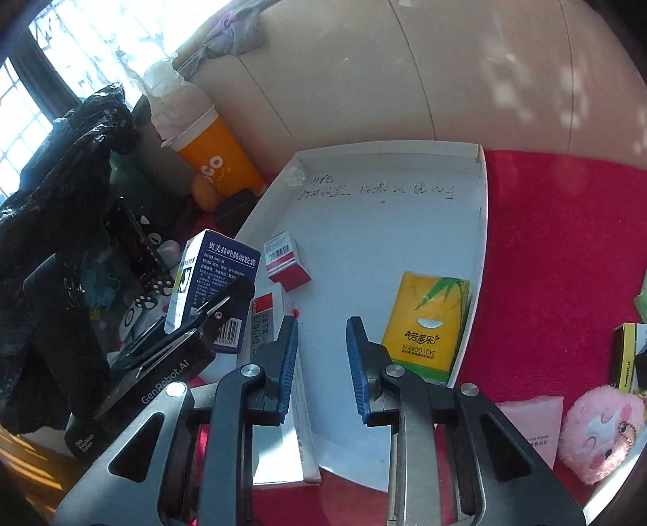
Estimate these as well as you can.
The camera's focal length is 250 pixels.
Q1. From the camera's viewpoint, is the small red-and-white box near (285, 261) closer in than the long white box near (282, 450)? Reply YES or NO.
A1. NO

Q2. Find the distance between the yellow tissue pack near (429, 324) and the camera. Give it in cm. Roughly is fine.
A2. about 15 centimeters

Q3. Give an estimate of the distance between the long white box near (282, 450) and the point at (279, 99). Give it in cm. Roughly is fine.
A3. about 38 centimeters

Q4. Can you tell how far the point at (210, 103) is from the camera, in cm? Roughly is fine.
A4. about 26 centimeters

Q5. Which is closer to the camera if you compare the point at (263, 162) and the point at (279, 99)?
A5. the point at (279, 99)

